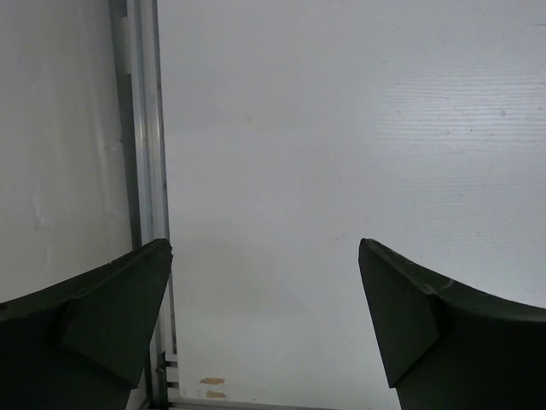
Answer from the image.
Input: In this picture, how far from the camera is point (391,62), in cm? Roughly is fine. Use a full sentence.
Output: In this image, the depth of point (391,62) is roughly 34 cm.
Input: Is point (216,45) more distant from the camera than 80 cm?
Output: No
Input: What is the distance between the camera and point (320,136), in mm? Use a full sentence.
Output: From the viewpoint of this photo, point (320,136) is 364 mm away.
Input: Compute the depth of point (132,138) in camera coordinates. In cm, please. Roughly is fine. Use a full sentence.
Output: Relative to the camera, point (132,138) sits at a depth of 43 cm.
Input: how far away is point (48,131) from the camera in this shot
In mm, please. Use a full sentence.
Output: Seen from the camera, point (48,131) lies at a depth of 325 mm.
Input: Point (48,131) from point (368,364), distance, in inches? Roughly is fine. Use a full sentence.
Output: Point (368,364) lies at a distance from point (48,131) of about 17 in.
